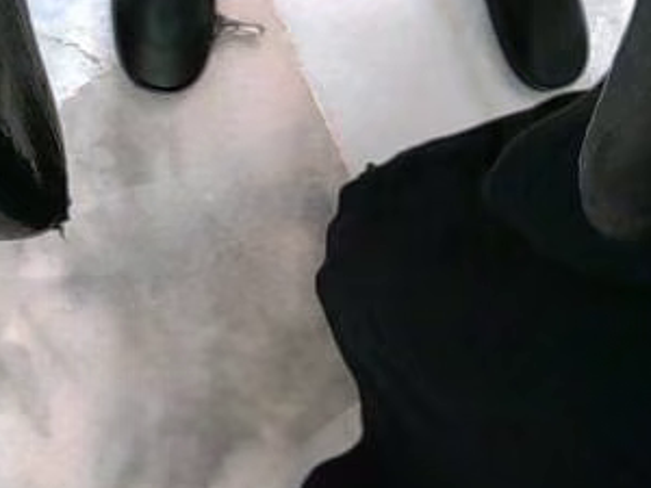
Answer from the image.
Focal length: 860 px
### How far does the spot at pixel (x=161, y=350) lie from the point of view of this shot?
About 63.6 cm from the camera.

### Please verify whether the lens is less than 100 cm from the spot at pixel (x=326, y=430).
yes

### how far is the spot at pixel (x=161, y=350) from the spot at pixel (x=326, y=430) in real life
The distance is about 14.1 cm.

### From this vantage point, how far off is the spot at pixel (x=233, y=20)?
Roughly 63.0 cm.

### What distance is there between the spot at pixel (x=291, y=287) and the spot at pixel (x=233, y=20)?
About 19.9 cm.

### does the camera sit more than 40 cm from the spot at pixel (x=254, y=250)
yes

